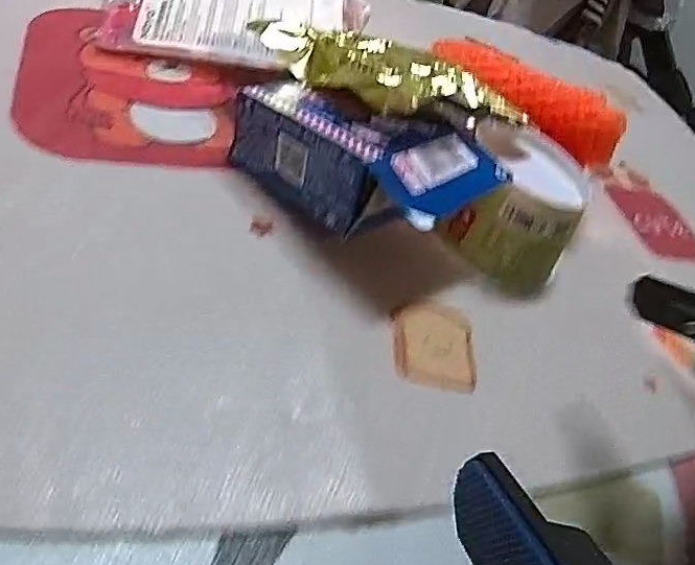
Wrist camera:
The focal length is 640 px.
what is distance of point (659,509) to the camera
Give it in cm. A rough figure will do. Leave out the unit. 27
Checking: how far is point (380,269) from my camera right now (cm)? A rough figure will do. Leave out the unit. 30
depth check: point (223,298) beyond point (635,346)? no
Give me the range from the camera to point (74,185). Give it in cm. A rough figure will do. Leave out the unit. 27
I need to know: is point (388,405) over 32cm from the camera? no
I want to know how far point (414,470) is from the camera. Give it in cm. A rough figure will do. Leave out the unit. 23
